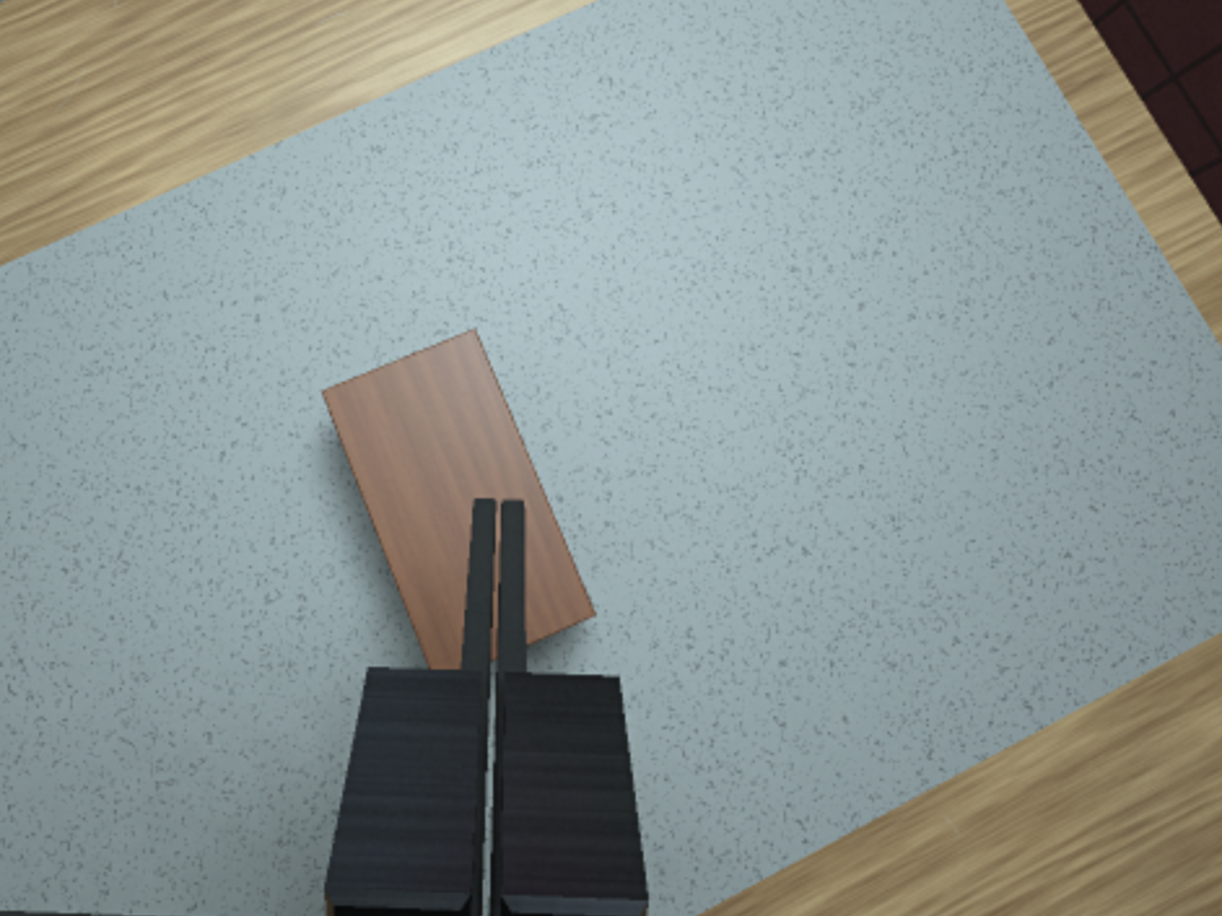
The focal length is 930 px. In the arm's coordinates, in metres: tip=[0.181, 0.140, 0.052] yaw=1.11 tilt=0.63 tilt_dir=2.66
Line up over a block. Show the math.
Block: at (426, 486)
Where the gripper would land if lowered straight down: (494, 526)
Error right in the picture ≈ -0.017 m
Error up in the picture ≈ 0.009 m
Picture right, in the arm's axes = (cos(yaw), sin(yaw)) = (cos(1.11), sin(1.11)) = (0.445, 0.896)
Picture up, in the arm's axes = (-sin(yaw), cos(yaw)) = (-0.896, 0.445)
Move = error right * picture right + error up * picture up = -0.017 * (0.445, 0.896) + 0.009 * (-0.896, 0.445) = (-0.016, -0.011) m
Target = tip + move = (0.181, 0.140) + (-0.016, -0.011) = (0.165, 0.129) m
Length of the move = sqrt((-0.016)^2 + (-0.011)^2) = 0.019 m
Lined up before the move (within 0.02 m)? 0.019 < 0.02, so yes
